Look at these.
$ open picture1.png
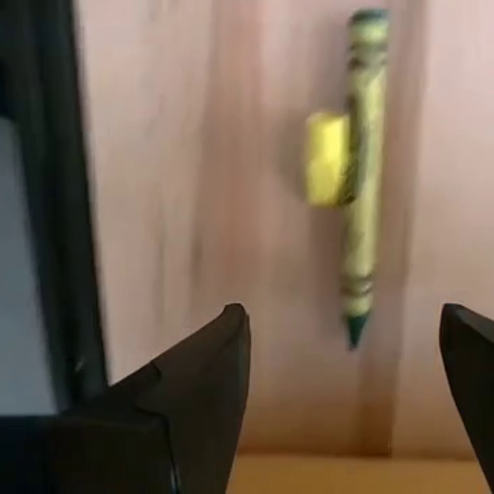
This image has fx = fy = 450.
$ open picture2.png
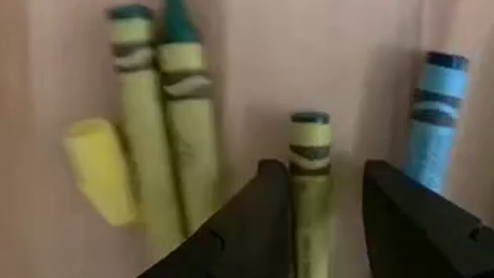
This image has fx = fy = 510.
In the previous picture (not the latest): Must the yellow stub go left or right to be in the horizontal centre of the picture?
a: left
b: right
a: left
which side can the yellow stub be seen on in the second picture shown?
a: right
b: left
b: left
